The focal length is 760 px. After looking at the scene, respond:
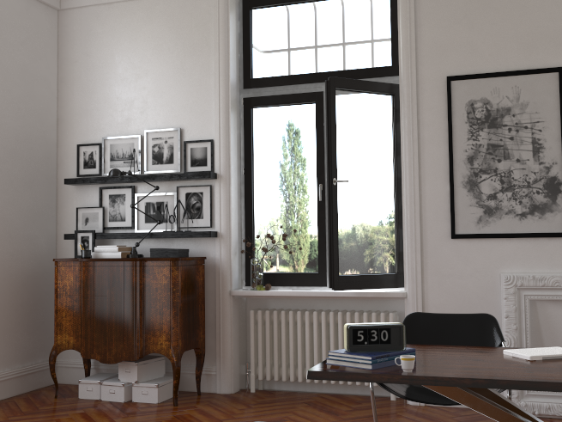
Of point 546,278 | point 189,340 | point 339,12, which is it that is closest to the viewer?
point 546,278

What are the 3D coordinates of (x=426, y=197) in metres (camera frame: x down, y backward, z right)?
(-0.11, -6.27, 1.19)

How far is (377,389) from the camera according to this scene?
22.0 ft

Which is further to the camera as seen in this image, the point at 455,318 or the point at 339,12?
the point at 339,12

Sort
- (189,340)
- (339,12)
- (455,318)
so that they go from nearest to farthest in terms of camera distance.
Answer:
(455,318) < (189,340) < (339,12)

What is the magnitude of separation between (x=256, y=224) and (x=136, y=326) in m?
1.46

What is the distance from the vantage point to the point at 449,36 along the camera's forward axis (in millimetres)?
6258

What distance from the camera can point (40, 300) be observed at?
7.11 metres

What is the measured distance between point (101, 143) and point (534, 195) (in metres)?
3.92

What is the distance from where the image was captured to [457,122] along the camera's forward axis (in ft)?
20.3

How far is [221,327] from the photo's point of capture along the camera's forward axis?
6760 millimetres

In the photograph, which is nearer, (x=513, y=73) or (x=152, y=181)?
(x=513, y=73)

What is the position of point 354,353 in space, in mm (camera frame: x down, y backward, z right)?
(642, -3462, 332)

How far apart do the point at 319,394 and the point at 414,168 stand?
7.00 feet

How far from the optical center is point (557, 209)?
594 cm

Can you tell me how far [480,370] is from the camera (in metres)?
3.35

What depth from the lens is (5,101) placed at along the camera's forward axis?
6.68 metres

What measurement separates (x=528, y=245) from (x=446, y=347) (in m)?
2.26

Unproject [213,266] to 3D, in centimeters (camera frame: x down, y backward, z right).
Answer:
(49, -684, -61)

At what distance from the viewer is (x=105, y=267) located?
6388 millimetres

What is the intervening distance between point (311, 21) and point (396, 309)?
2709 mm

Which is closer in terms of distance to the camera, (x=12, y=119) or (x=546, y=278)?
(x=546, y=278)

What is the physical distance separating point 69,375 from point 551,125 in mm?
4867
